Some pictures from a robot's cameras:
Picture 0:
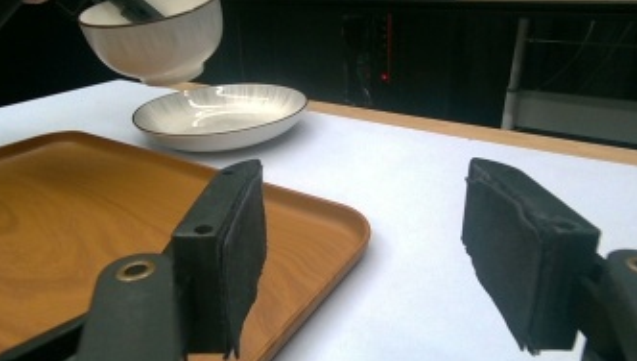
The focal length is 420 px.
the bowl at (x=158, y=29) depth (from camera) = 33.3cm.
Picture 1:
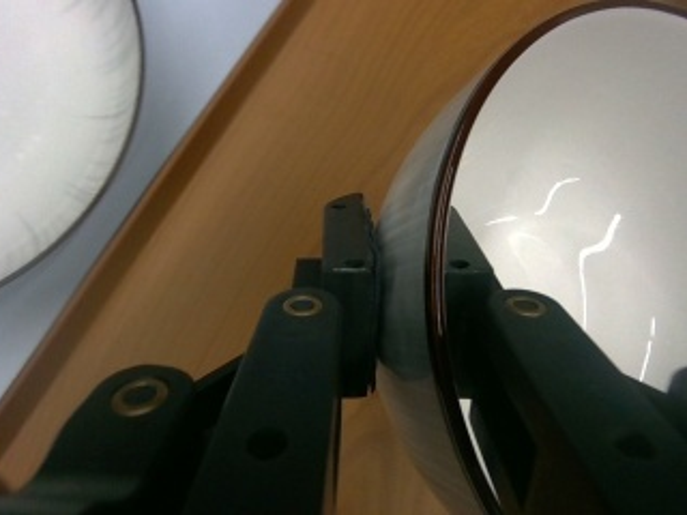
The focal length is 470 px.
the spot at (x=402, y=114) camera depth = 20.6cm.
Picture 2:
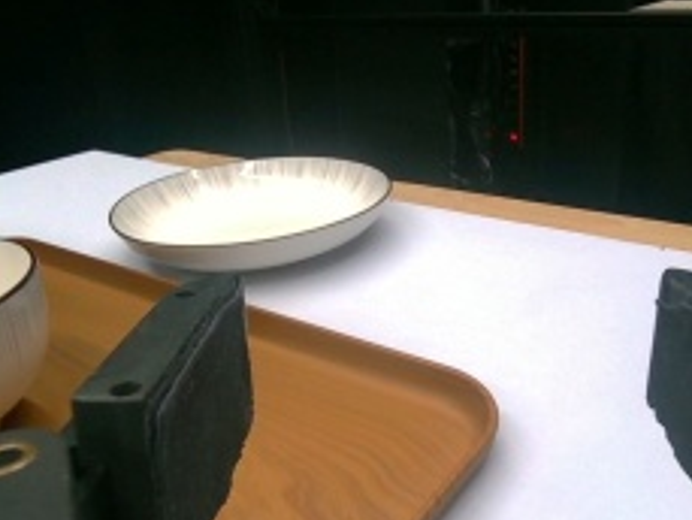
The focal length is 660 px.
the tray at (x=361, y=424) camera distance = 25.0cm.
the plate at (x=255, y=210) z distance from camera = 49.0cm.
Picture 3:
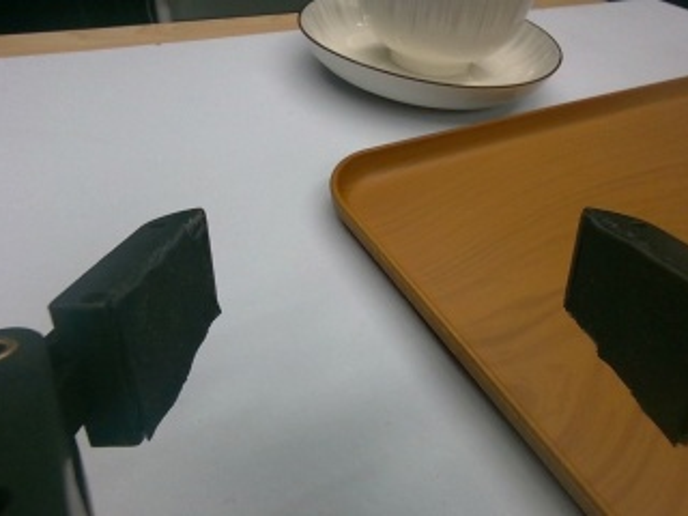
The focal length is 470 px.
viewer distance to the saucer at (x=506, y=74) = 33.2cm.
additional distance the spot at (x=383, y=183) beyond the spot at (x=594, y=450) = 9.2cm.
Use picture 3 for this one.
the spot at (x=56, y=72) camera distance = 29.5cm.
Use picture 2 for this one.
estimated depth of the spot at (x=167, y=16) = 132.1cm.
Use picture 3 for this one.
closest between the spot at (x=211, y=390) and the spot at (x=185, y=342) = The spot at (x=185, y=342).
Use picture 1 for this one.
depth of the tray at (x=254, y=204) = 19.1cm.
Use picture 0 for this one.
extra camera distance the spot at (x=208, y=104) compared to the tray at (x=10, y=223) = 21.3cm.
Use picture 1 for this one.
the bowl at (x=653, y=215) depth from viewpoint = 11.3cm.
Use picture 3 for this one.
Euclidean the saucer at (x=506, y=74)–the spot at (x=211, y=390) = 29.9cm.
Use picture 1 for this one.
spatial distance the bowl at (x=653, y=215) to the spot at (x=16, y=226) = 20.4cm.
